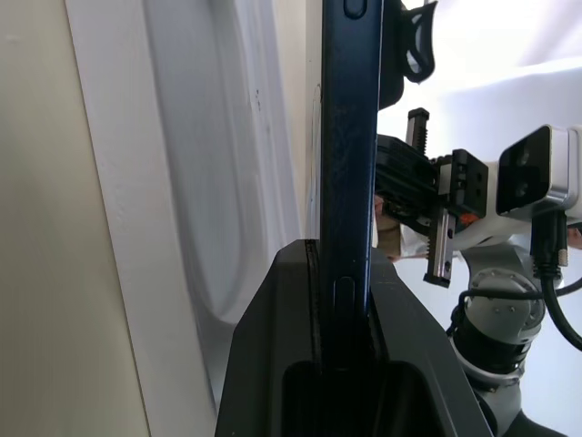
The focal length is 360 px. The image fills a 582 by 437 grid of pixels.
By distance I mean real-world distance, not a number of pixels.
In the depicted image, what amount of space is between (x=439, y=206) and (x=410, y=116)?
0.078 metres

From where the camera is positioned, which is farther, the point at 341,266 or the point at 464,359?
the point at 464,359

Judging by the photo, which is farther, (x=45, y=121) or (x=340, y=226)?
(x=45, y=121)

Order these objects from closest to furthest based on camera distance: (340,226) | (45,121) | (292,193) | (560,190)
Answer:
(340,226) < (45,121) < (560,190) < (292,193)

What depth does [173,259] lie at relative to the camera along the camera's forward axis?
0.108 meters

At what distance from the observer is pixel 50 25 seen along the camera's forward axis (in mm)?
93

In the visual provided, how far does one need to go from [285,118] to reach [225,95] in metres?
0.077

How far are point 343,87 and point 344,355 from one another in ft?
0.155

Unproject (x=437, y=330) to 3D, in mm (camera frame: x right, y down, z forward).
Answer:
(27, 20, 65)

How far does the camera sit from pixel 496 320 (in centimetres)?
28.8

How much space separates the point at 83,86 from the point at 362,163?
0.278 feet

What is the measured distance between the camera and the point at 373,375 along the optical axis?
0.061 meters

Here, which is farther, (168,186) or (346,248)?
(168,186)

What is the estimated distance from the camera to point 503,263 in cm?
26.7

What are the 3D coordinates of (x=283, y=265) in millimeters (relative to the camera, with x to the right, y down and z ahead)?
(-2, 10, 78)

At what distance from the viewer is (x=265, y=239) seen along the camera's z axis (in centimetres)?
22.6

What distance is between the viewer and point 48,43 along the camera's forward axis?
92 mm

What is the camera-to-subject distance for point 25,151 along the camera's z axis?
8.6cm

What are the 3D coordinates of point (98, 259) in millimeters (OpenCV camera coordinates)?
(-55, 11, 103)

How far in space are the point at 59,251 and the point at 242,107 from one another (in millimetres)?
135

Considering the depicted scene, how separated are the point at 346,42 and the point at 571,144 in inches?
6.98

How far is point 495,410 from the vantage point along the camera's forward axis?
309 mm

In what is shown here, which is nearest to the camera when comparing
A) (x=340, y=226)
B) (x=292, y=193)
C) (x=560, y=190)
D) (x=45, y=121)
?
(x=340, y=226)
